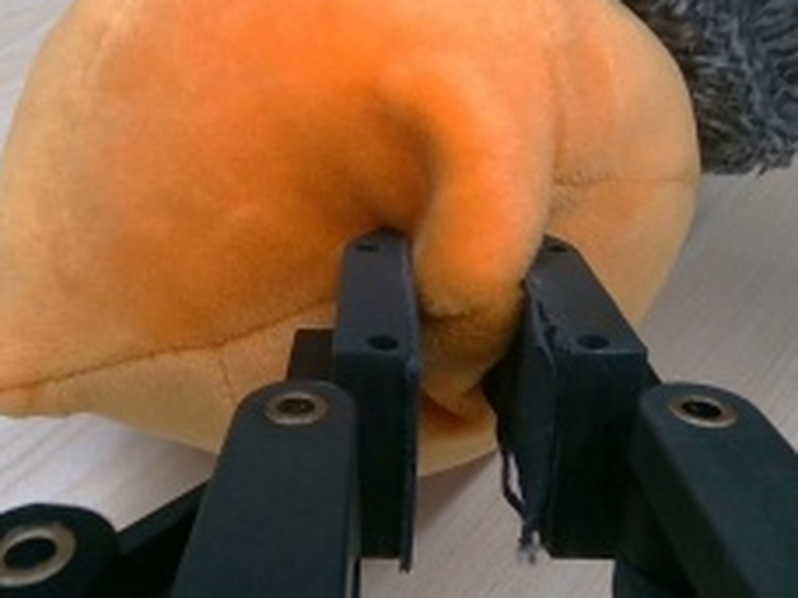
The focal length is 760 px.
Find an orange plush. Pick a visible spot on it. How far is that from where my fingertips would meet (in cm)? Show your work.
Where the fingertips would meet: pixel (457, 298), depth ~ 11.2 cm
Orange plush: pixel (341, 68), depth ~ 9.3 cm
Ahead = object depth - fingertip depth = 9.3 - 11.2 = -1.9 cm
Right of the fingertips ~ -1.6 cm
Down from the fingertips ~ -2.9 cm
Total distance = sqrt(ahead**2 + right**2 + down**2) = sqrt((-1.9)**2 + (-1.6)**2 + (-2.9)**2) = 3.8 cm
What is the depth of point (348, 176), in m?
0.098
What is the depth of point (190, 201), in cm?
10.1
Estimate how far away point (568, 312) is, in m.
0.084
